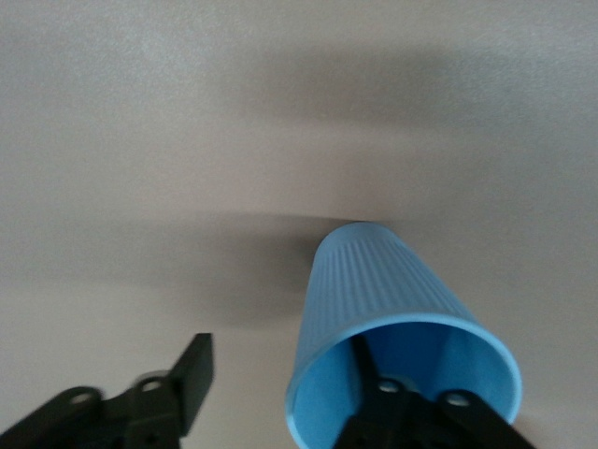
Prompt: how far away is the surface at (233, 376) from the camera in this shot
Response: 25.4 centimetres.

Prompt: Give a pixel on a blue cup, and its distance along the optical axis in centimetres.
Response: (392, 309), 10.9 centimetres

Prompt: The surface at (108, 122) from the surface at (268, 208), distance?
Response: 9.3 centimetres.

